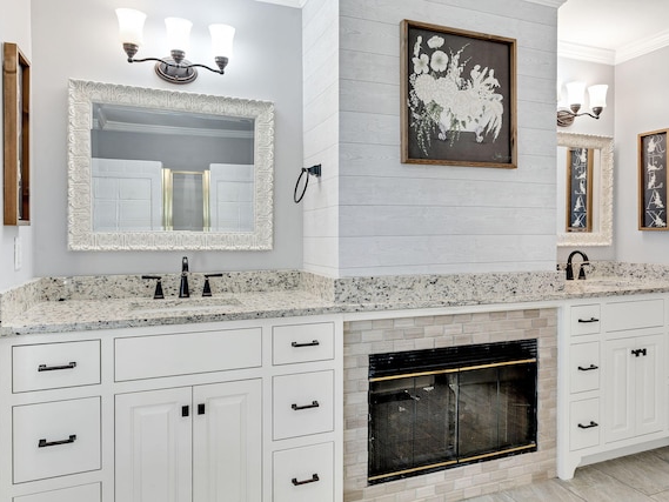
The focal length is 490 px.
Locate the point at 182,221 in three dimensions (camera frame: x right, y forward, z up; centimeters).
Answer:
(-77, 251, 15)

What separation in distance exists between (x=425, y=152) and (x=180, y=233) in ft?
4.23

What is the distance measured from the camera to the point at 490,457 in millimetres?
2476

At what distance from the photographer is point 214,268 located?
102 inches

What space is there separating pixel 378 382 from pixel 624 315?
4.98 feet

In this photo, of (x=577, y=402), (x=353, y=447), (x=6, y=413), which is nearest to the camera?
(x=6, y=413)

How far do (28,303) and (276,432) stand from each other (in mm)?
1183

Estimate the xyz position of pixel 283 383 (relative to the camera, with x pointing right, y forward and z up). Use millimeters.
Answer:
(-212, 2061, -557)

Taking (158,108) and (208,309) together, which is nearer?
(208,309)

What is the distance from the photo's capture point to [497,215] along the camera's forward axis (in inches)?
99.8

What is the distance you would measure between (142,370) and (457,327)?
4.69 feet

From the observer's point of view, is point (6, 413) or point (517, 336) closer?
point (6, 413)

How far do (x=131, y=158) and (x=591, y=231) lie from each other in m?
3.04

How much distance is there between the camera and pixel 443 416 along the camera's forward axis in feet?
7.83

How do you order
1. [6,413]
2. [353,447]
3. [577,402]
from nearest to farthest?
[6,413], [353,447], [577,402]

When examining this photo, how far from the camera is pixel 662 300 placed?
284 centimetres

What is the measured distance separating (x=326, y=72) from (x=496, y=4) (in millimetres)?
981

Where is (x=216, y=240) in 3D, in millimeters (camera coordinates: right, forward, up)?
(-612, 2566, 55)

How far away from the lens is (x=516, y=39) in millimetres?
2575

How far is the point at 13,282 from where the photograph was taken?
1981 millimetres

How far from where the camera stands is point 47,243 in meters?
2.33

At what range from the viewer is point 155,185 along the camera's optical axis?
2464 millimetres
